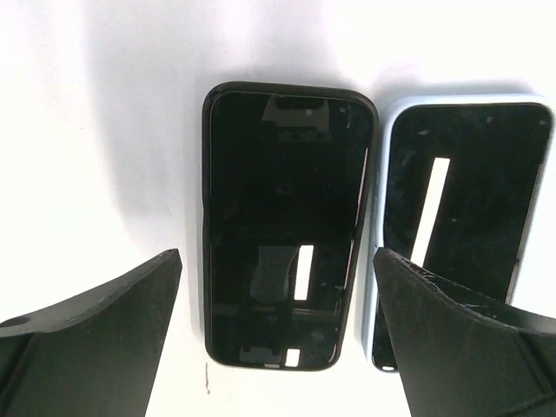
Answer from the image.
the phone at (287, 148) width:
0.074 meters
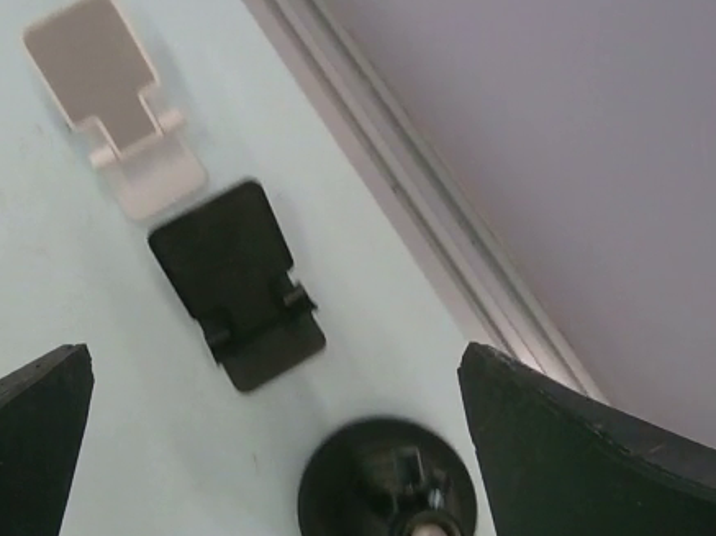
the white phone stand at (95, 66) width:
0.061 meters
